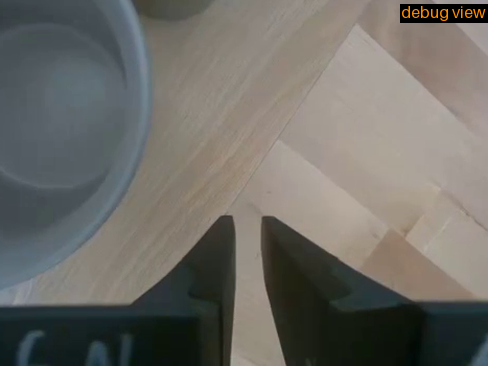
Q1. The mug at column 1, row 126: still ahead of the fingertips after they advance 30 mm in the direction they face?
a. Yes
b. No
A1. a

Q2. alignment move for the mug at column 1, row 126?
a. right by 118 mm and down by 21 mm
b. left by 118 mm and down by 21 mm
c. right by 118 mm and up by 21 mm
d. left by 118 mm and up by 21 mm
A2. d

